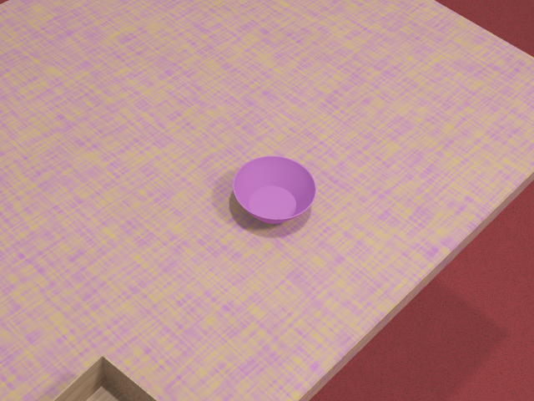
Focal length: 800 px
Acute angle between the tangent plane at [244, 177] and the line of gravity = 30 degrees
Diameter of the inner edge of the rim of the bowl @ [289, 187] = 79mm
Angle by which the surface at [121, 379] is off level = 90 degrees
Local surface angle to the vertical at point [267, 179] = 34 degrees
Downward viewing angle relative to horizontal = 50 degrees
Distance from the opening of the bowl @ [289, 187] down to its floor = 27mm
